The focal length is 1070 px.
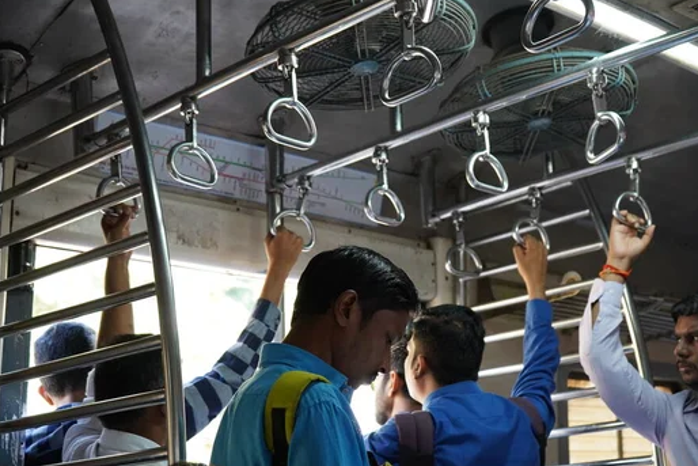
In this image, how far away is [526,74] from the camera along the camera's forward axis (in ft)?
12.3

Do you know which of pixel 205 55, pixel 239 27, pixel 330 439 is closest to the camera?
pixel 330 439

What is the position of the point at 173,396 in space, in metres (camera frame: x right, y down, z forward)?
(-0.47, 0.43, 2.86)

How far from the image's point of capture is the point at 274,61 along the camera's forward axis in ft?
10.6

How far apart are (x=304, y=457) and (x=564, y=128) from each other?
235 cm

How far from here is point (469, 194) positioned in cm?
585

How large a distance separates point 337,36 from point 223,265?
1794 millimetres

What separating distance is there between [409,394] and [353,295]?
5.17 ft

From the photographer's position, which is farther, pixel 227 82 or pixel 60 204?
pixel 60 204

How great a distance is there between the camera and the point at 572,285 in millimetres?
4828

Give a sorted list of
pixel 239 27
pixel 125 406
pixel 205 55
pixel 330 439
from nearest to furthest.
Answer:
1. pixel 330 439
2. pixel 125 406
3. pixel 205 55
4. pixel 239 27

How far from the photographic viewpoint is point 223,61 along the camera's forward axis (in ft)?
14.8

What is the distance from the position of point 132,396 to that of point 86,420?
0.74 m

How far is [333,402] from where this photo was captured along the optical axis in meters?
2.19

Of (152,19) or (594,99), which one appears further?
(152,19)

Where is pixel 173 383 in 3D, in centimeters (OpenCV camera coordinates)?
(-47, 40, 287)

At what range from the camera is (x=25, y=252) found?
4192mm

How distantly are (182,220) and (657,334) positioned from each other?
3393 millimetres

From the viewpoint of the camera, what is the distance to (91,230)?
4.42 meters

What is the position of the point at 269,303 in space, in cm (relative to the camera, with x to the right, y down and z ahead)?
(-26, 23, 356)

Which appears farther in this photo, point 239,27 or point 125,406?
point 239,27

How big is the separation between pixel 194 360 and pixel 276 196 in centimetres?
94

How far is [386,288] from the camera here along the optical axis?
2.45m
